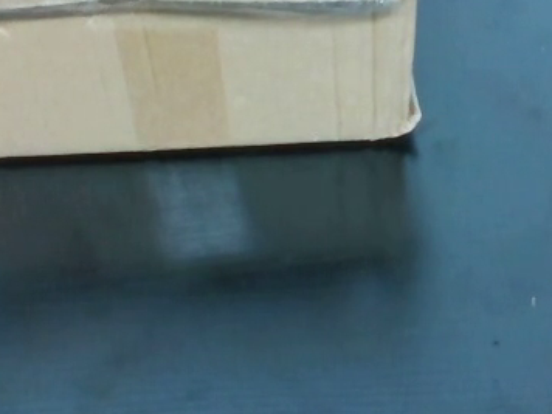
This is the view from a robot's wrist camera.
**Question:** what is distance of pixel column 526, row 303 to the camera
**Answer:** about 44.5 cm

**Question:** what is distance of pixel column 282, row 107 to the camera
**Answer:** about 51.2 cm

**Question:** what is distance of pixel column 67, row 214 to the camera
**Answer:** about 50.2 cm

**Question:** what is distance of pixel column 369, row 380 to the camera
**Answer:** about 41.9 cm

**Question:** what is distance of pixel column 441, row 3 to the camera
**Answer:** about 62.7 cm

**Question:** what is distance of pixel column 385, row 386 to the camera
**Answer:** about 41.6 cm

